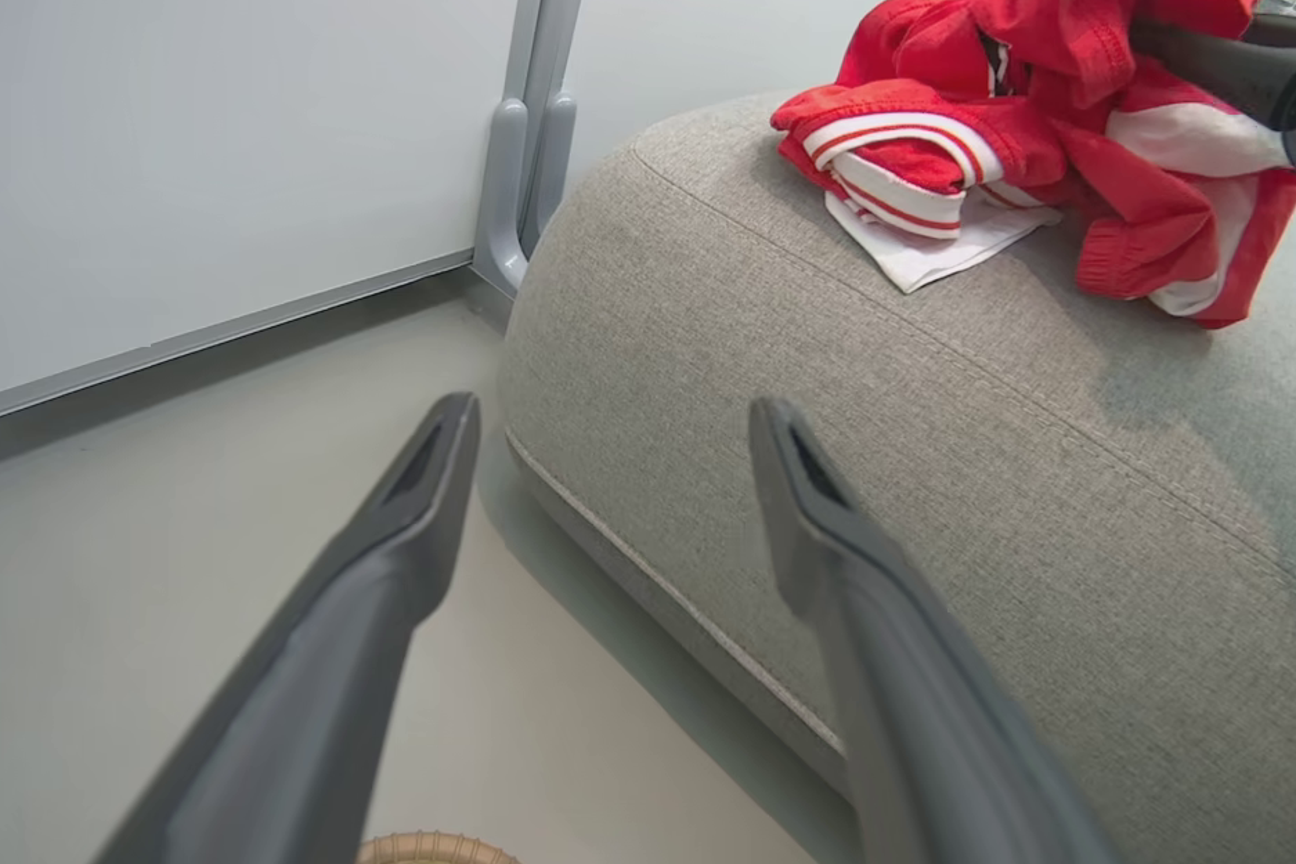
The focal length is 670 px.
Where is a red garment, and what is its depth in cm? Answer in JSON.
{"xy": [996, 100], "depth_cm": 30.4}
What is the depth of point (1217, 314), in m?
0.295
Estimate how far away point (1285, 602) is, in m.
0.242
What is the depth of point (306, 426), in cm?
58.5
